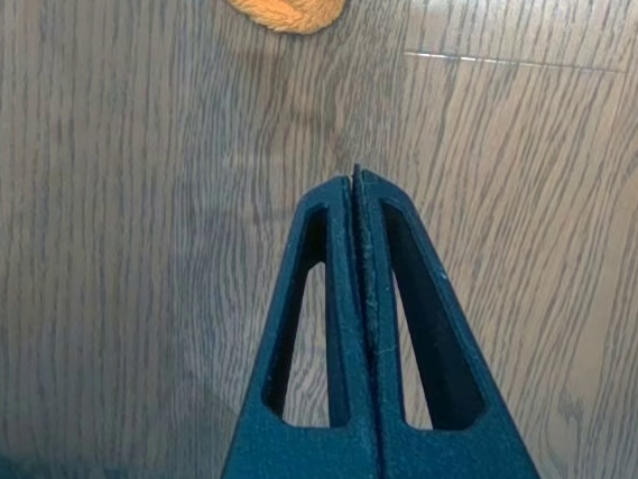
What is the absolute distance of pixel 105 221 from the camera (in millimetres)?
438

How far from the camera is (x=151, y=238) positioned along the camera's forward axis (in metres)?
0.442

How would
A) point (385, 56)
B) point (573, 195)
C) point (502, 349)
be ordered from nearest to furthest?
1. point (385, 56)
2. point (573, 195)
3. point (502, 349)

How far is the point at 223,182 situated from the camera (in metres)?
0.429

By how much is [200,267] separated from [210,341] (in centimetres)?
5.3

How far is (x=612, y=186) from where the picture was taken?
1.415 ft

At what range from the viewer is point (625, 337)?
46.9 cm

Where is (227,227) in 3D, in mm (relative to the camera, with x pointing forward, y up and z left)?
(439, 8, 59)

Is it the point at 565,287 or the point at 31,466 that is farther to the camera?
the point at 31,466

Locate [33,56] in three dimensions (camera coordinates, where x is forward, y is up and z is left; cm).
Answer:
(40.2, 10.5, 16.6)

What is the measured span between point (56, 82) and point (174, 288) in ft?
0.473

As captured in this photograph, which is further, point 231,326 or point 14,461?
point 14,461

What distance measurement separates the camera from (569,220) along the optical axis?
0.439 m

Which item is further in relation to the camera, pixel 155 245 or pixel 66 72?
pixel 155 245

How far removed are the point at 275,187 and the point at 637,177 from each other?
0.215 metres

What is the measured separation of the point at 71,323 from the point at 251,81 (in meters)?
0.200

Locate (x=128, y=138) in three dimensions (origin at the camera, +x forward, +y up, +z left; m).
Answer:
(0.419, 0.060, 0.115)

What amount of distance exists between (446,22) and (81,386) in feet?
1.088

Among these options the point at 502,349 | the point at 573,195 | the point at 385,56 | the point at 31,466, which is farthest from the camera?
the point at 31,466

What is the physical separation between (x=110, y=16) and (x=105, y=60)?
25 millimetres

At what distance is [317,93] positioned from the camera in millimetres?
410

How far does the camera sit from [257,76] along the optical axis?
1.331 ft

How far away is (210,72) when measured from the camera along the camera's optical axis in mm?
405
